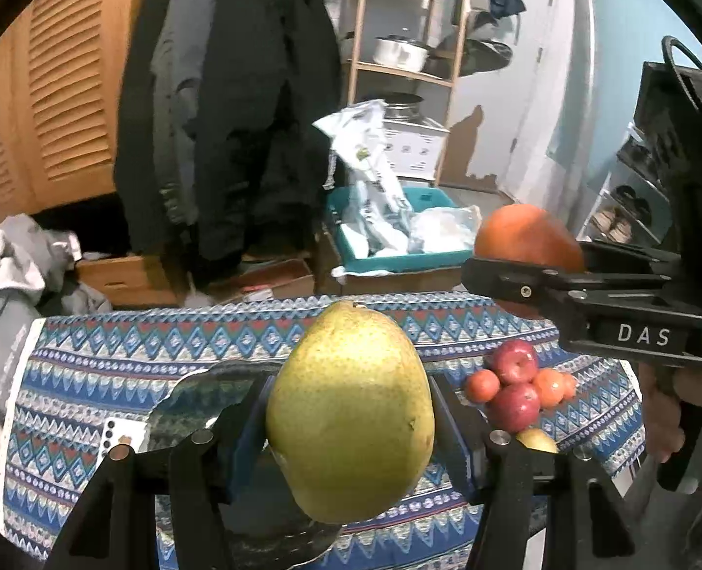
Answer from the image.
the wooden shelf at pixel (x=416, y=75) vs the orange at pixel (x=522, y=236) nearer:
orange
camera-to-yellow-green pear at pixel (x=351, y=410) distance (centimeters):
7.5
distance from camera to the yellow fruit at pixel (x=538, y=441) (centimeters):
26.7
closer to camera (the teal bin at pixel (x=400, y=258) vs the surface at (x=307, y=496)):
surface at (x=307, y=496)
